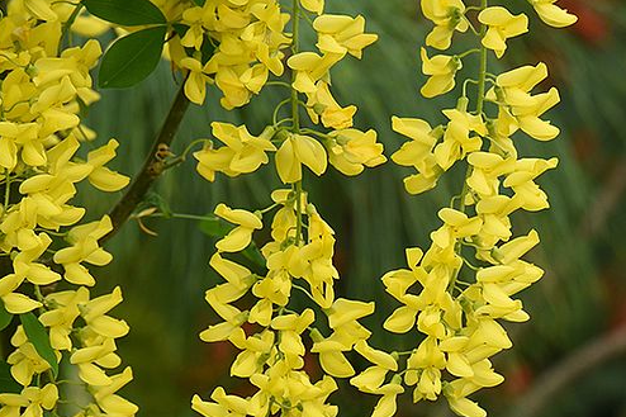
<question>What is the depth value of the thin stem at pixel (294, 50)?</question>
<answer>0.675 m</answer>
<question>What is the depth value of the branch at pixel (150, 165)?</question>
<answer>0.772 m</answer>
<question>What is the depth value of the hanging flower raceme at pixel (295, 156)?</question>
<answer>0.673 m</answer>
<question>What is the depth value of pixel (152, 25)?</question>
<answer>0.754 m</answer>
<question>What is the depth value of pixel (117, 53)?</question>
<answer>0.750 m</answer>
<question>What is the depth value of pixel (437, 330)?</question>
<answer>0.659 m</answer>
